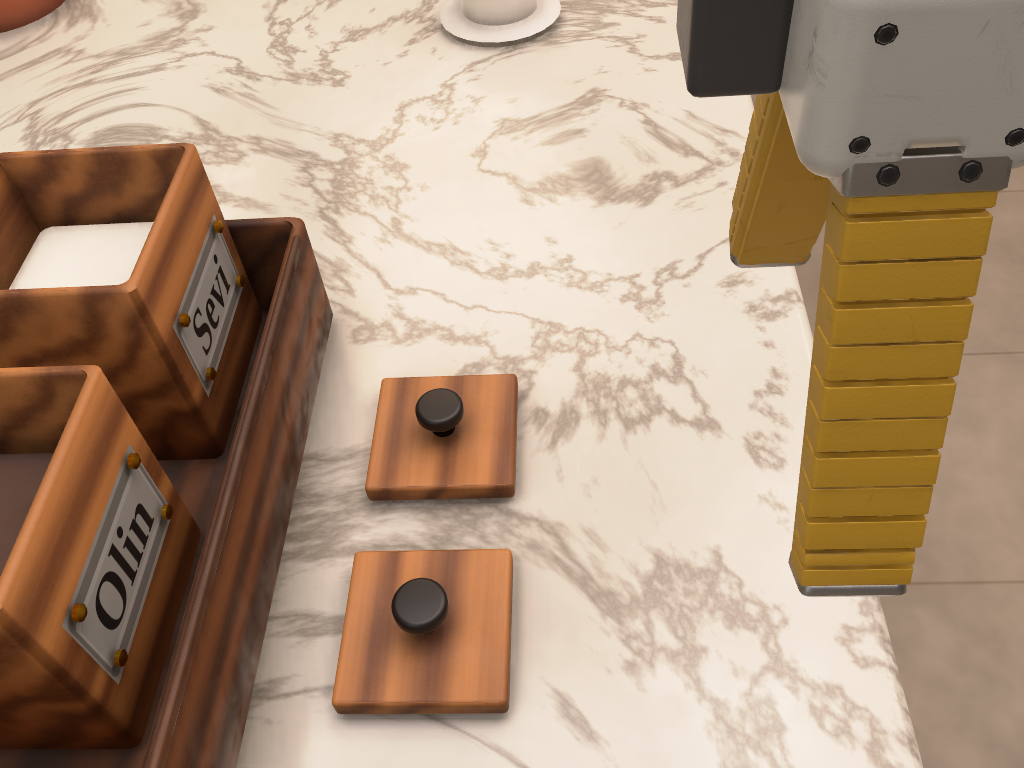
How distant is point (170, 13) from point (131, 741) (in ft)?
3.264

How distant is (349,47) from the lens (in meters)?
1.132

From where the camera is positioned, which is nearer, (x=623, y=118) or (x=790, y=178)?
(x=790, y=178)

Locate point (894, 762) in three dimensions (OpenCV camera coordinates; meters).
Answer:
(0.223, 0.220, 0.541)

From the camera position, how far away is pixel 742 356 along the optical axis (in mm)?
755

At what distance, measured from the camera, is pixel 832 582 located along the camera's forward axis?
0.254 m

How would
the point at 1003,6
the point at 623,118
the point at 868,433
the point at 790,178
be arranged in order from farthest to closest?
1. the point at 623,118
2. the point at 790,178
3. the point at 868,433
4. the point at 1003,6

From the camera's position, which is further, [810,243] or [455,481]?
[455,481]

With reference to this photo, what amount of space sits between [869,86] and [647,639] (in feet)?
1.573

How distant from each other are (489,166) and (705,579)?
0.504 meters

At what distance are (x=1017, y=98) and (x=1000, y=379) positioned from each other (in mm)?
1893

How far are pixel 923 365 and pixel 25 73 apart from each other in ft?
4.036

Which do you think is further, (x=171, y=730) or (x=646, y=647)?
(x=646, y=647)

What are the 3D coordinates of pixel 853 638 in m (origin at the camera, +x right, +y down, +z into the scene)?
(0.218, 0.162, 0.592)

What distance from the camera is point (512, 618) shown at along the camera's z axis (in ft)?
2.034

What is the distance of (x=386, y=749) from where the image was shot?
569 mm

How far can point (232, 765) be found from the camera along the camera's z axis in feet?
1.830

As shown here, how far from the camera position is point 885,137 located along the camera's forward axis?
0.613 ft

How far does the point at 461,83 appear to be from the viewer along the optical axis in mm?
1059

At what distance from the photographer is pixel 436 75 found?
1074 millimetres

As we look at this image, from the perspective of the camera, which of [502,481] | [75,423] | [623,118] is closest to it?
[75,423]

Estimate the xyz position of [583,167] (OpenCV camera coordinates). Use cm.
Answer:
(7.2, -21.9, 93.8)

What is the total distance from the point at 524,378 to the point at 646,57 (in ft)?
1.642
